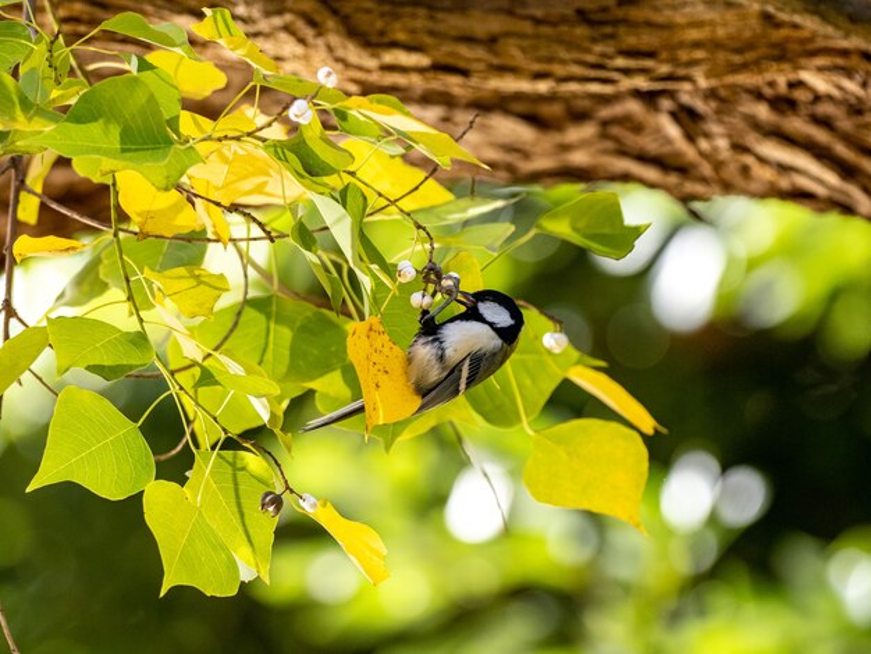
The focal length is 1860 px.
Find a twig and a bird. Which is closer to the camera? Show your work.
Twig: pixel (135, 231), depth ≈ 116.8 cm
Bird: pixel (454, 351), depth ≈ 102.5 cm
Depths: 102.5 < 116.8
Closer to the camera: bird
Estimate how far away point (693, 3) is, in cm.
151.8
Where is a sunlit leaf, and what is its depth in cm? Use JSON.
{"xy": [93, 447], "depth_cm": 101.4}
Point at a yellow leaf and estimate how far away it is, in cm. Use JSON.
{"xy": [589, 469], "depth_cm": 117.9}
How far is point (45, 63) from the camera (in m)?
1.08
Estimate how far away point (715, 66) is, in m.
1.56
